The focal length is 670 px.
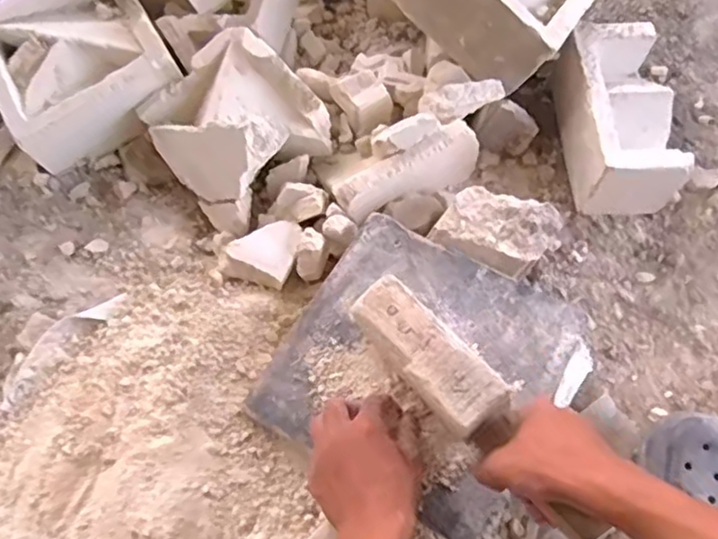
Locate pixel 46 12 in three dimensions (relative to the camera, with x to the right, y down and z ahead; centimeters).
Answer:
(-37.9, -31.2, 80.7)

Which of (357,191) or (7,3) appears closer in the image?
(357,191)

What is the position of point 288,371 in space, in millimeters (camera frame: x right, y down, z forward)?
(-67, 97, 631)

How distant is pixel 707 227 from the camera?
762mm

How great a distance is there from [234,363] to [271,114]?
28.0 cm

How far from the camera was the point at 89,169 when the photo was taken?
32.13 inches

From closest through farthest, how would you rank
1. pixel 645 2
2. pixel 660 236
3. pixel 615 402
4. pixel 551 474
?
1. pixel 551 474
2. pixel 615 402
3. pixel 660 236
4. pixel 645 2

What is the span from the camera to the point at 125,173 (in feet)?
2.666

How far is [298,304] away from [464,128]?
265mm

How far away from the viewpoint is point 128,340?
2.195ft

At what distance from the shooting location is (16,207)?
0.793 meters

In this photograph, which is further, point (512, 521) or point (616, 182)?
point (616, 182)

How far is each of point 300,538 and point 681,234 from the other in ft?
1.751

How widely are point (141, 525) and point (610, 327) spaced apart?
19.98 inches

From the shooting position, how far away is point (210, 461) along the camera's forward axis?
602 mm

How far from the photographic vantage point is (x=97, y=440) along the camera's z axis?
24.01 inches

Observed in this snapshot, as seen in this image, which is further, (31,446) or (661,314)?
(661,314)

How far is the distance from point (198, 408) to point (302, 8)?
56.0cm

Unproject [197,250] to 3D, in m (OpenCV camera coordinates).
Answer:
(-0.184, -0.022, 0.757)

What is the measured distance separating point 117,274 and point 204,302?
124mm

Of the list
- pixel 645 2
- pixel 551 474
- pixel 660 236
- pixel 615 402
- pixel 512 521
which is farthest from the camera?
pixel 645 2

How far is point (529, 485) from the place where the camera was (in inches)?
18.58

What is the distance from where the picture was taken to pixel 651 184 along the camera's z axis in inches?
30.68
